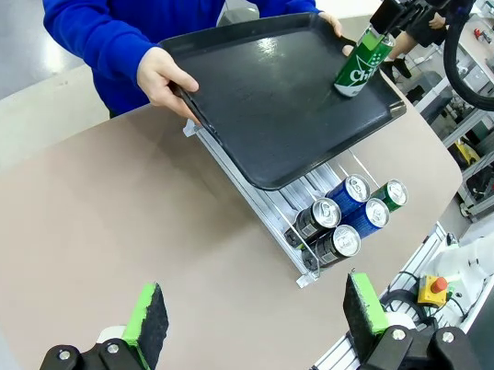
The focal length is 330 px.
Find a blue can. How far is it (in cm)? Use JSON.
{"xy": [351, 193], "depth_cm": 52.0}
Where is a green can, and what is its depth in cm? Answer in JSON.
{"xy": [373, 47], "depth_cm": 43.4}
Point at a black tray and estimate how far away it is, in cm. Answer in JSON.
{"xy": [268, 101], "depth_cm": 50.1}
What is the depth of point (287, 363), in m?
0.518
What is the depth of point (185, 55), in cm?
49.6
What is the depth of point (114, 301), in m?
0.490
